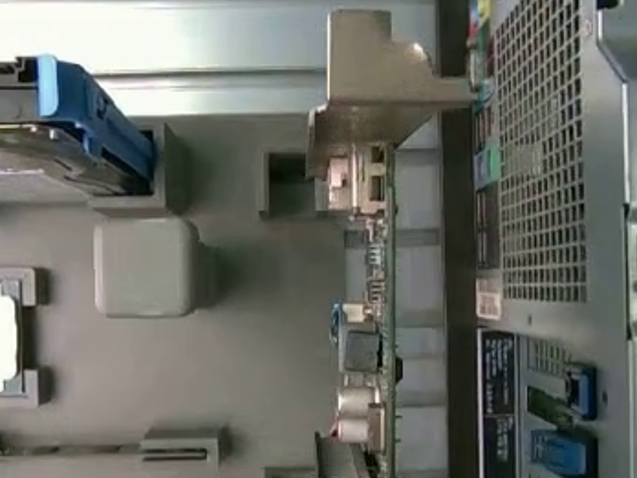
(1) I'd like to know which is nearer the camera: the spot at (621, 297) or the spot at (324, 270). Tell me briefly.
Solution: The spot at (621, 297) is closest.
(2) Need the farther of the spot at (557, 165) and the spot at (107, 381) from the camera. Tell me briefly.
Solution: I think the spot at (107, 381).
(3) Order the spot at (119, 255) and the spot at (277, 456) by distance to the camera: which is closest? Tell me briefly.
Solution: It's the spot at (119, 255).
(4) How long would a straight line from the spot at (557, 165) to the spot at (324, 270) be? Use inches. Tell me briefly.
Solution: Roughly 5.5in.
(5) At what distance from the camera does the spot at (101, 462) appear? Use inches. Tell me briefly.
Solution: I'd say 13.3in.
